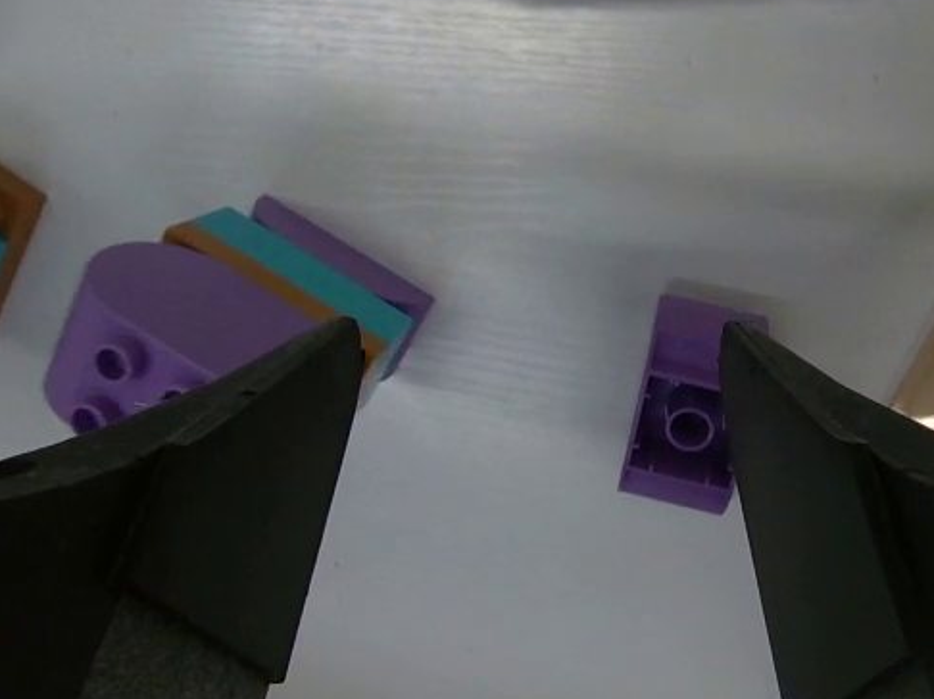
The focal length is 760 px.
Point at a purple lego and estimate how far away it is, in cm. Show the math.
Pixel: (675, 465)
Edge pixels: (673, 502), (715, 307)
Size in the image = sqrt((715 - 673)**2 + (502 - 307)**2) = 199 px
Real size ~ 5.8 cm
Distance = focal length * real size / size in the image = 760 * 5.8 / 199 = 22.2 cm
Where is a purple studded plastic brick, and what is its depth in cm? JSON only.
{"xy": [162, 321], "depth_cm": 15.8}
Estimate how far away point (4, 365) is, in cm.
26.7
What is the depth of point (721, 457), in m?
0.214
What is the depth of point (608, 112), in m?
0.211
